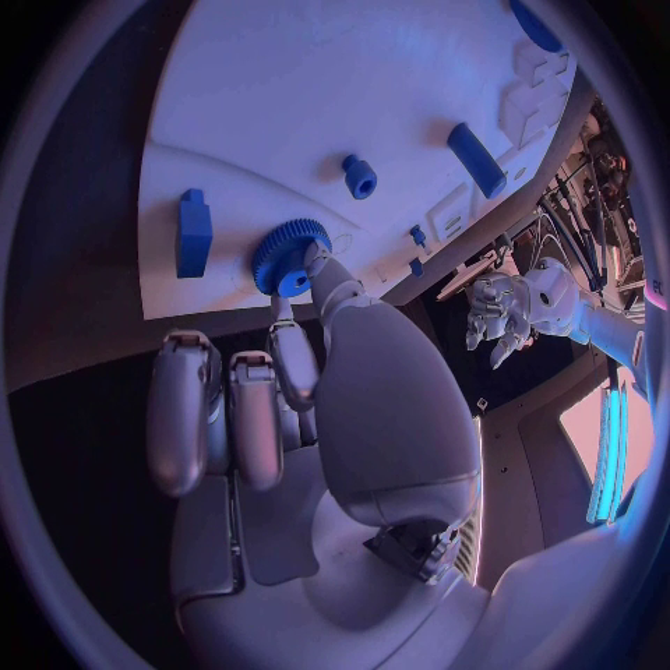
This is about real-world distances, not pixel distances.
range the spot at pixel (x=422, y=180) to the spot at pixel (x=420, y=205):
5.6 centimetres
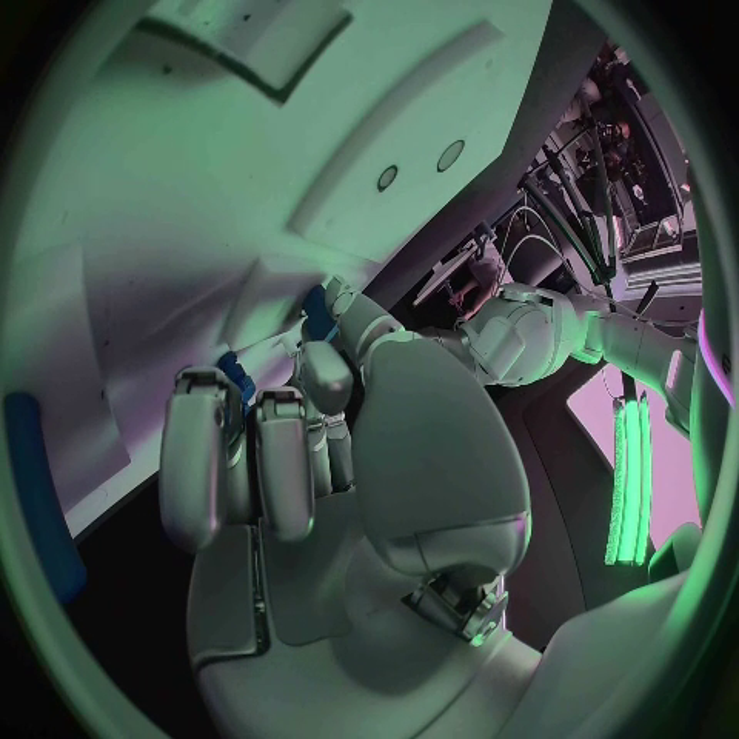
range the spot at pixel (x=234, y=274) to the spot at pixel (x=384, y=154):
7.1 centimetres
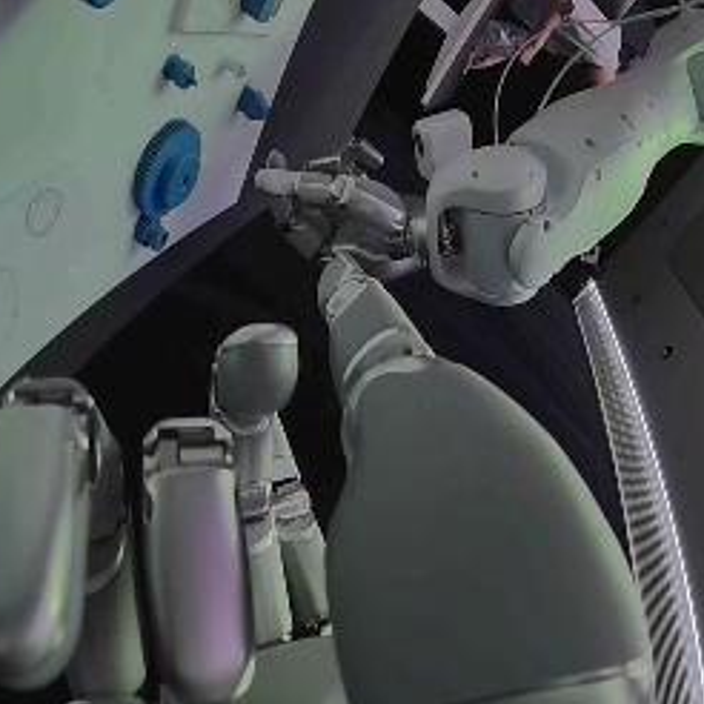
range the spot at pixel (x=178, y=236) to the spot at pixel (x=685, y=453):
191.5 centimetres
